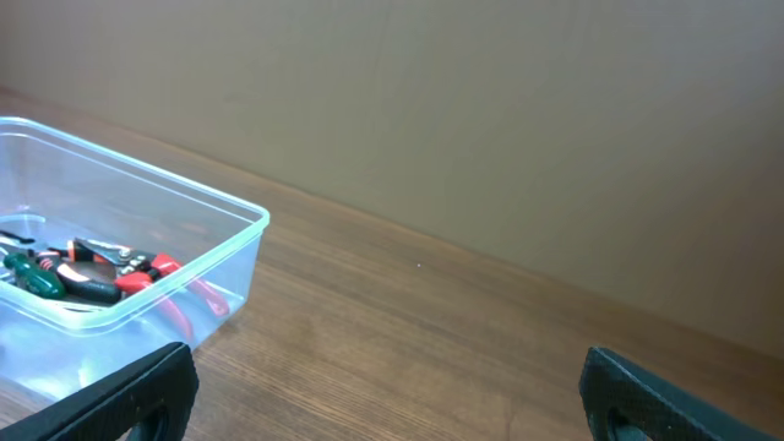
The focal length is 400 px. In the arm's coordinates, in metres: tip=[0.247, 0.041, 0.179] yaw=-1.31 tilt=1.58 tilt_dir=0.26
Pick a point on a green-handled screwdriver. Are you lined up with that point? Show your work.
Green-handled screwdriver: pixel (37, 281)
Where the gripper would land if lowered straight down: below the image
Error right in the image ~ -0.252 m
Error up in the image ~ 0.200 m
Image right, in the arm's axes = (cos(yaw), sin(yaw)) = (cos(-1.31), sin(-1.31)) = (0.258, -0.966)
Image up, in the arm's axes = (-sin(yaw), cos(yaw)) = (0.966, 0.258)
Move = error right * image right + error up * image up = -0.252 * (0.258, -0.966) + 0.200 * (0.966, 0.258) = (0.128, 0.295) m
Target = tip + move = (0.247, 0.041) + (0.128, 0.295) = (0.375, 0.336) m
Length of the move = sqrt(0.128**2 + 0.295**2) = 0.322 m
Lined up (within 0.02 m)? 0.322 >= 0.02, so no
